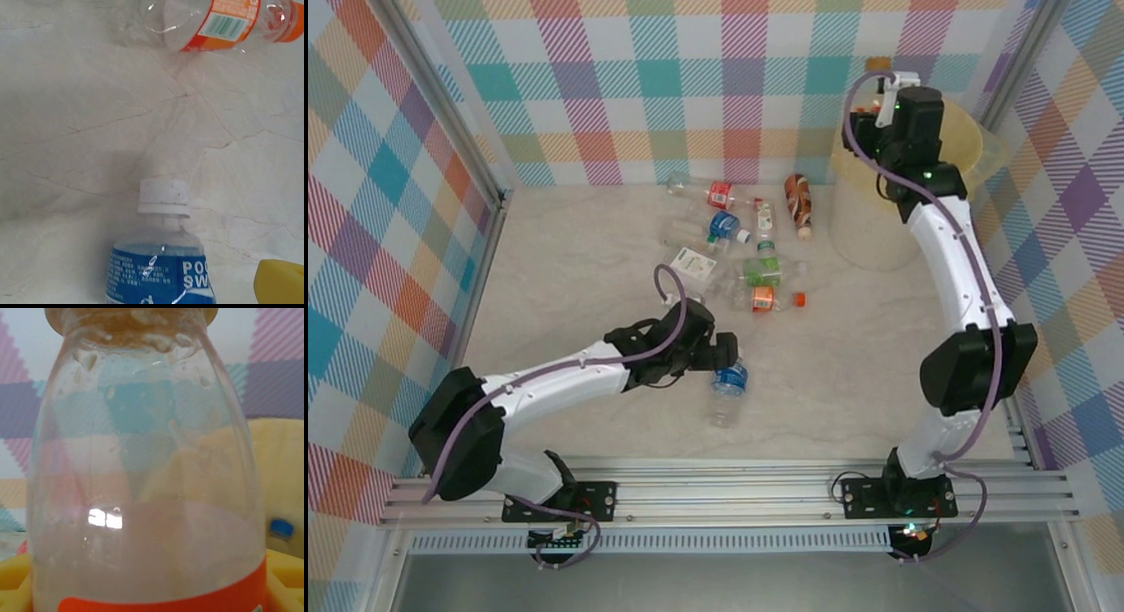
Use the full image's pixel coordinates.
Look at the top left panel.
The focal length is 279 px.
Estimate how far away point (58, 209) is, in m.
0.18
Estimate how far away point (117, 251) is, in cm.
15.9
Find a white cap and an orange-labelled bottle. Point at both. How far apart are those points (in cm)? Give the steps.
White cap: pixel (164, 196), depth ≈ 16.1 cm
Orange-labelled bottle: pixel (224, 18), depth ≈ 17.9 cm
Gap across the image ≈ 12.2 cm
Depth gap = 17.9 - 16.1 = 1.8 cm
Total distance = √(gap across the image² + depth gap²) = √(12.2² + 1.8²) = 12.3 cm
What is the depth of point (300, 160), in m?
0.25
